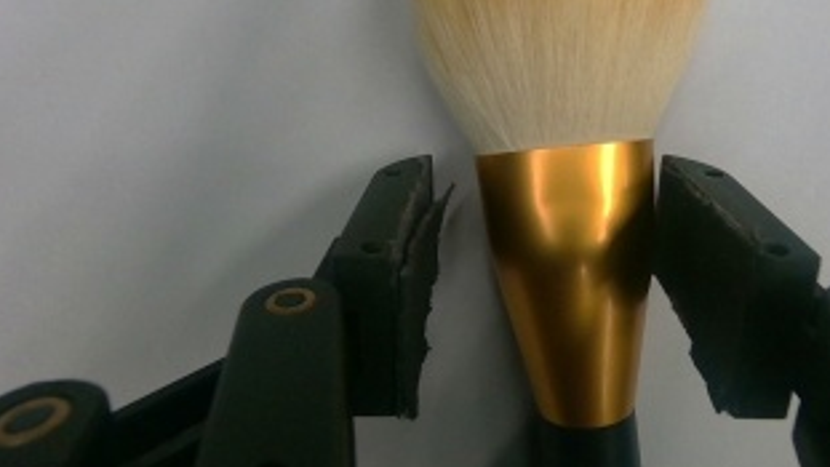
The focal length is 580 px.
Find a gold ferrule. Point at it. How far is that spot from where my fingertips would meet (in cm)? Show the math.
Where the fingertips would meet: pixel (549, 198), depth ≈ 11.2 cm
Gold ferrule: pixel (569, 196), depth ≈ 9.0 cm
Forward = object depth − fingertip depth = 9.0 − 11.2 = -2.2 cm
Right of the fingertips ≈ 0.1 cm
Down from the fingertips ≈ -0.2 cm
Straight-line distance = √(forward² + right² + down²) = √((-2.2)² + 0.1² + (-0.2)²) = 2.2 cm
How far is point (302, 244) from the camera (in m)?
0.110
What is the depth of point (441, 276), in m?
0.112
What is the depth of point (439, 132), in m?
0.112
